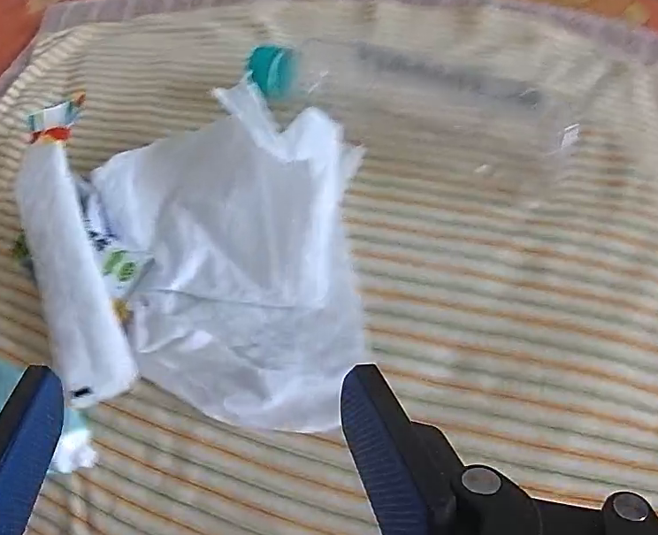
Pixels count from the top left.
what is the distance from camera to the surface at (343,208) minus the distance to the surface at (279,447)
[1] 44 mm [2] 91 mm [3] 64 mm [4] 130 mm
[3] 64 mm
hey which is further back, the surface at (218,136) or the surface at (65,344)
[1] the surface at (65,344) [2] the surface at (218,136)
[2] the surface at (218,136)
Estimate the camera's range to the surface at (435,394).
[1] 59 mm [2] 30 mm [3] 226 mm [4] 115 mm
[3] 226 mm
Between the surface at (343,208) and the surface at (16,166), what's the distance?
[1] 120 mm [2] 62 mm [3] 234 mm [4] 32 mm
[3] 234 mm
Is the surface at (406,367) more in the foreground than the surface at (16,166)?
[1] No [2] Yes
[2] Yes
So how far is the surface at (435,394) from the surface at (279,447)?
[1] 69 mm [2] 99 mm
[1] 69 mm
